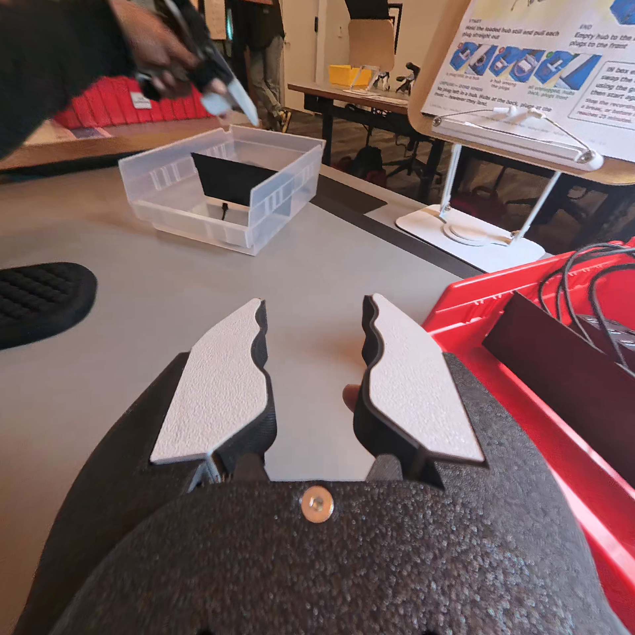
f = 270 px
The black divider at pixel x=230, y=182 is how far from the camera in mm?
482mm.
does the red bin at pixel x=487, y=309 sit closer to the lens than the instruction board at pixel x=536, y=68 does
Yep.
please estimate depth for the spot at x=77, y=419
I need it in mm.
226mm.
Need the farther of the spot at x=376, y=79 and the grey table at pixel x=172, y=309 from the camera.
The spot at x=376, y=79.
What's the depth of the spot at x=552, y=121 in this frame in mm?
307mm.
What's the difference between how far the spot at x=107, y=167 is and how far the spot at x=511, y=404 is from the camera in mm?
362mm.
